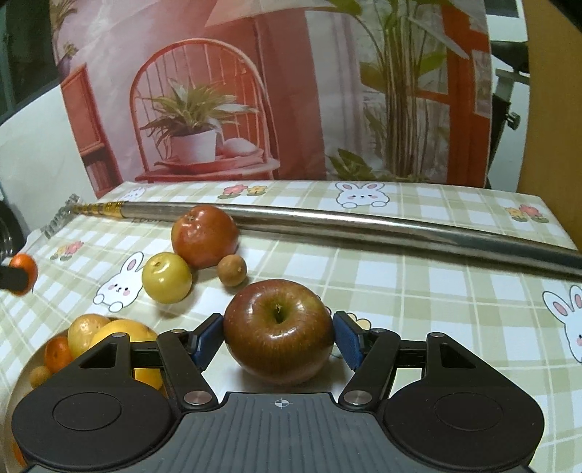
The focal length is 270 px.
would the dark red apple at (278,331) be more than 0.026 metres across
yes
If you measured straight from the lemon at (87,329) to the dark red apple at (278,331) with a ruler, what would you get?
approx 0.156 metres
